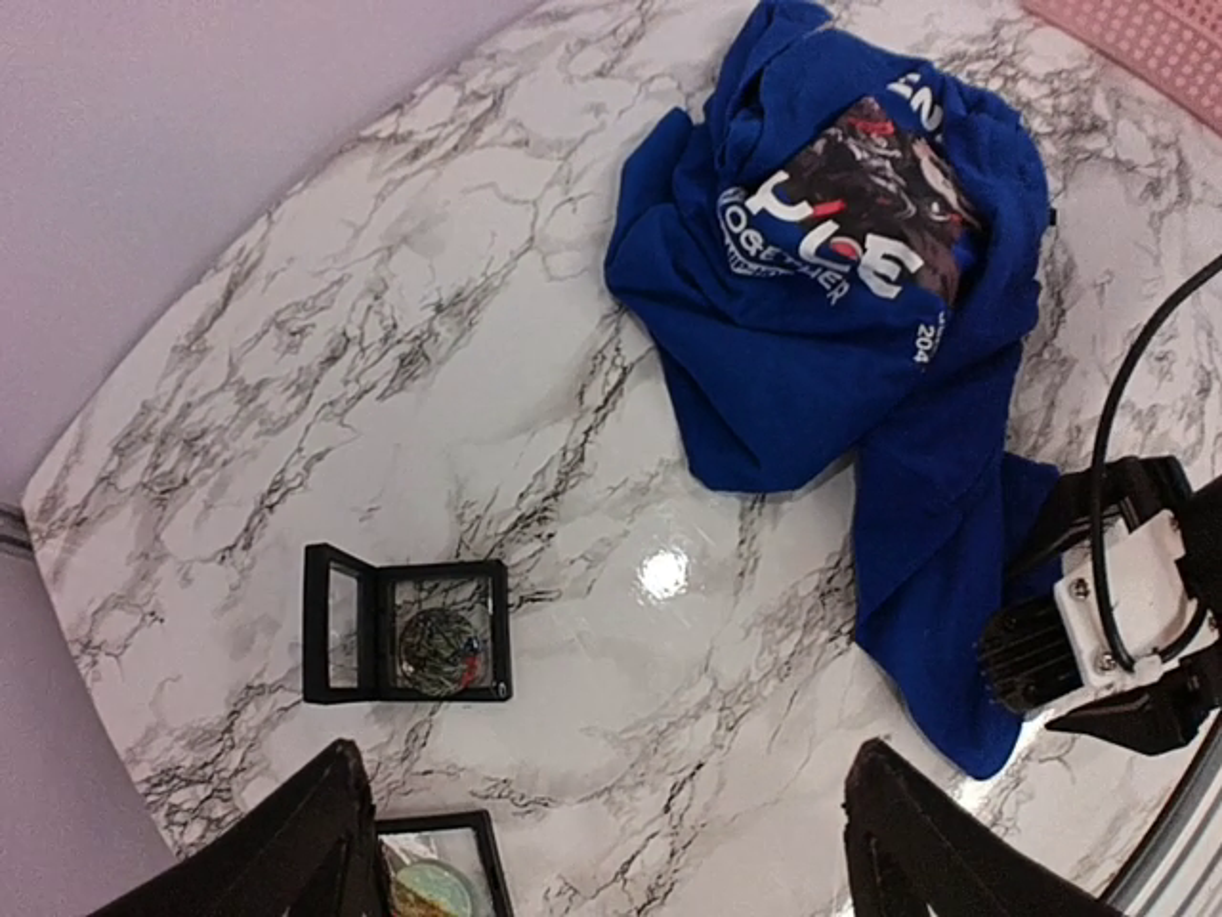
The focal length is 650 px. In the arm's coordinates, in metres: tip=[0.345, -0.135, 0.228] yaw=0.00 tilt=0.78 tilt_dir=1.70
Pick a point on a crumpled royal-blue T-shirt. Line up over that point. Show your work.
Crumpled royal-blue T-shirt: pixel (802, 383)
Going straight down, the gripper lands at: (663, 707)
Gap right in the image ≈ 0.073 m
Gap up in the image ≈ 0.152 m
Image right, in the arm's axes = (cos(yaw), sin(yaw)) = (cos(0.00), sin(0.00)) = (1.000, 0.000)
Image up, in the arm's axes = (-sin(yaw), cos(yaw)) = (0.000, 1.000)
Move = gap right * image right + gap up * image up = 0.073 * (1.000, 0.000) + 0.152 * (0.000, 1.000) = (0.073, 0.152) m
Target = tip + move = (0.345, -0.135) + (0.073, 0.152) = (0.418, 0.017) m
Length of the move = sqrt(0.073^2 + 0.152^2) = 0.169 m
Lined up to begin with (within 0.02 m)? 0.169 >= 0.02, so no
